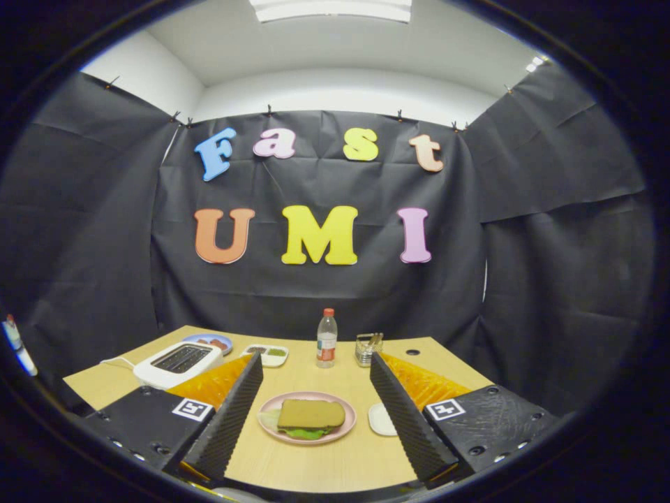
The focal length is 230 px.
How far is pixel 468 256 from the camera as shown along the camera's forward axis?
1.001 metres

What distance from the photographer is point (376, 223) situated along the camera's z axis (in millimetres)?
1062

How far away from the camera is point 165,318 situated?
0.880 metres

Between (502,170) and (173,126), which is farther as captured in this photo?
(173,126)

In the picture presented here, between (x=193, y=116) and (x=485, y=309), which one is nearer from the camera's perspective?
(x=485, y=309)

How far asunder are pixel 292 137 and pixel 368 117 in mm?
472

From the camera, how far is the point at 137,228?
0.791 meters

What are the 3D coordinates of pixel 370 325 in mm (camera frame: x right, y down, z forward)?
(173, 405, 1022)

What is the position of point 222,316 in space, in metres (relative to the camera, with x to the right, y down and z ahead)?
(-0.545, 0.359, 0.952)

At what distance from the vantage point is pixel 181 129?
37.63 inches

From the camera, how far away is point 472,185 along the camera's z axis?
1.018m

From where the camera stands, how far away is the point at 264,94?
108.5 centimetres

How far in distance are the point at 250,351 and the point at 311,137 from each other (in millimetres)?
1192

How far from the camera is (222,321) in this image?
94.9cm

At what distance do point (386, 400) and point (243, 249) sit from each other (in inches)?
40.40

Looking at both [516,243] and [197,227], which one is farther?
[197,227]

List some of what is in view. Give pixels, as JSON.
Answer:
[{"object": "greens", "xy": [304, 432]}]

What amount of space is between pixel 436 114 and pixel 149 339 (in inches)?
90.34
